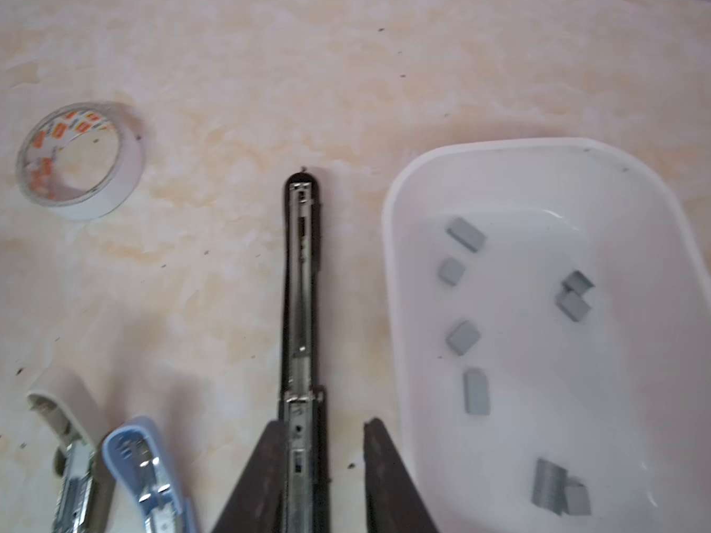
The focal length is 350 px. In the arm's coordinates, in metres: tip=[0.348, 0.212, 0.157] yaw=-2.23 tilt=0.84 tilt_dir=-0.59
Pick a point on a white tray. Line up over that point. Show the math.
White tray: at (622, 396)
Spot straight below the gripper: (336, 406)
Gap right in the image ~ 0.177 m
Gap up in the image ~ 0.005 m
Image right, in the arm's axes = (cos(yaw), sin(yaw)) = (cos(-2.23), sin(-2.23)) = (-0.612, -0.790)
Image up, in the arm's axes = (-sin(yaw), cos(yaw)) = (0.790, -0.612)
Move = gap right * image right + gap up * image up = 0.177 * (-0.612, -0.790) + 0.005 * (0.790, -0.612) = (-0.104, -0.143) m
New position = tip + move = (0.348, 0.212) + (-0.104, -0.143) = (0.244, 0.069) m
Distance to move = sqrt((-0.104)**2 + (-0.143)**2) = 0.177 m
Lined up before the move (within 0.02 m)? 0.177 >= 0.02, so no
